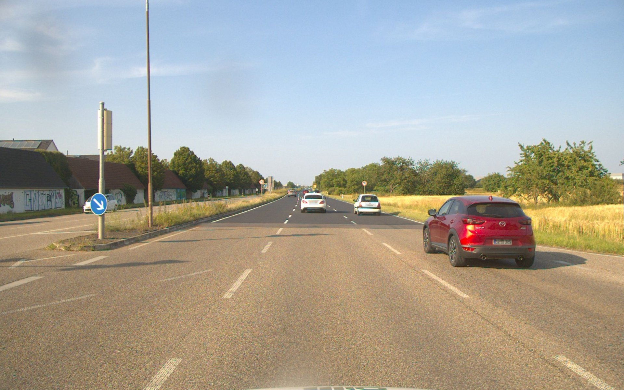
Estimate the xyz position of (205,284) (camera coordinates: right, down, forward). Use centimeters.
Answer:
(-187, 149, 881)

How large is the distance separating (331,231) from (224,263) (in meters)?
10.2

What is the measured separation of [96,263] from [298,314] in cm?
640

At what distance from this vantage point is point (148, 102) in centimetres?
1965

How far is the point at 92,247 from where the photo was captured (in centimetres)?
1342

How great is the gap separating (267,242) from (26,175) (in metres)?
48.9

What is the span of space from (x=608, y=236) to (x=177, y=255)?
1422 centimetres

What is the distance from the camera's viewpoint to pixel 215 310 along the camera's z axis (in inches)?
271

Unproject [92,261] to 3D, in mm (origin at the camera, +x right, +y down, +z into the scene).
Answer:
(-4972, 1460, 11595)

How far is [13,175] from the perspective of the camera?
174 feet

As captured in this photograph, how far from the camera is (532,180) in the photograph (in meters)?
38.2

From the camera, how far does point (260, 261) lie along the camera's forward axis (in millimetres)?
11826

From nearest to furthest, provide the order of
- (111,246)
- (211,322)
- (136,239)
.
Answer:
(211,322), (111,246), (136,239)

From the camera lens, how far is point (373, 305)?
7291 millimetres

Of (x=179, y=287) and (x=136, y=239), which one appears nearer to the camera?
(x=179, y=287)

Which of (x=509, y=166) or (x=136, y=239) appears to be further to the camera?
(x=509, y=166)

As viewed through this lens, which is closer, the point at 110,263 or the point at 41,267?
the point at 41,267

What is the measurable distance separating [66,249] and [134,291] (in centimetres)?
608

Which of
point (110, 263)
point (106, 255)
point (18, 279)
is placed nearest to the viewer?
point (18, 279)

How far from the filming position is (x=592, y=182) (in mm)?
38020

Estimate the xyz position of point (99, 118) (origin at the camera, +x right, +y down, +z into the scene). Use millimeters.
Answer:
(-6357, -2028, 15311)

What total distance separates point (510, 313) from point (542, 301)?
48.4 inches

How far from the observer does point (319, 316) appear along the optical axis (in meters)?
6.70
